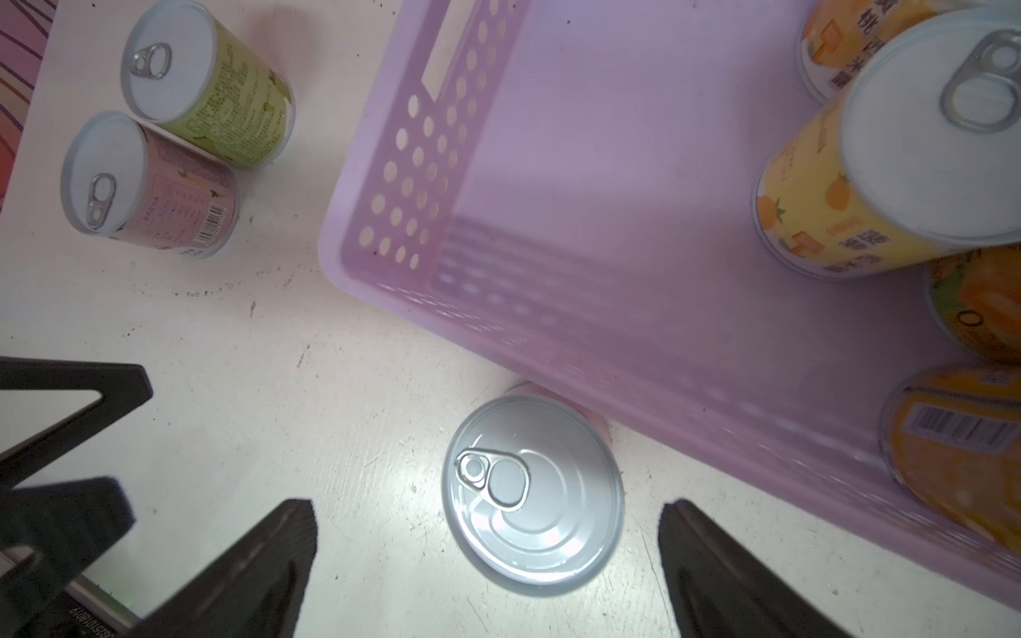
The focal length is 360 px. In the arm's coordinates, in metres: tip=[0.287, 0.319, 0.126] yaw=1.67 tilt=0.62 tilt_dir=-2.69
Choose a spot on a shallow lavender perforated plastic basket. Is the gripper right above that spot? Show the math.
Shallow lavender perforated plastic basket: at (540, 213)
Going straight down, the gripper lands at: (527, 463)
Offset right in the image ~ -0.001 m
Offset up in the image ~ 0.123 m
Image right, in the arm's axes = (cos(yaw), sin(yaw)) = (cos(1.67), sin(1.67)) = (-0.099, 0.995)
Image up, in the arm's axes = (-sin(yaw), cos(yaw)) = (-0.995, -0.099)
Move = offset right * image right + offset up * image up = -0.001 * (-0.099, 0.995) + 0.123 * (-0.995, -0.099) = (-0.122, -0.013) m
Goal = tip + move = (0.287, 0.319) + (-0.122, -0.013) = (0.165, 0.306) m
Length of the move = sqrt((-0.122)**2 + (-0.013)**2) = 0.123 m
Lined up (within 0.02 m)? 0.123 >= 0.02, so no
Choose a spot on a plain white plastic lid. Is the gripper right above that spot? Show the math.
Plain white plastic lid: at (175, 23)
Going straight down, the gripper lands at: (527, 463)
Offset right in the image ~ -0.220 m
Offset up in the image ~ 0.233 m
Image right, in the arm's axes = (cos(yaw), sin(yaw)) = (cos(1.67), sin(1.67)) = (-0.099, 0.995)
Image up, in the arm's axes = (-sin(yaw), cos(yaw)) = (-0.995, -0.099)
Move = offset right * image right + offset up * image up = -0.220 * (-0.099, 0.995) + 0.233 * (-0.995, -0.099) = (-0.210, -0.242) m
Goal = tip + move = (0.287, 0.319) + (-0.210, -0.242) = (0.077, 0.077) m
Length of the move = sqrt((-0.210)**2 + (-0.242)**2) = 0.320 m
Lined up (within 0.02 m)? 0.320 >= 0.02, so no
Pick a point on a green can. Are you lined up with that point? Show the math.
Green can: at (197, 83)
Going straight down, the gripper lands at: (527, 463)
Offset right in the image ~ -0.200 m
Offset up in the image ~ 0.193 m
Image right, in the arm's axes = (cos(yaw), sin(yaw)) = (cos(1.67), sin(1.67)) = (-0.099, 0.995)
Image up, in the arm's axes = (-sin(yaw), cos(yaw)) = (-0.995, -0.099)
Move = offset right * image right + offset up * image up = -0.200 * (-0.099, 0.995) + 0.193 * (-0.995, -0.099) = (-0.172, -0.218) m
Goal = tip + move = (0.287, 0.319) + (-0.172, -0.218) = (0.115, 0.101) m
Length of the move = sqrt((-0.172)**2 + (-0.218)**2) = 0.278 m
Lined up (within 0.02 m)? 0.278 >= 0.02, so no
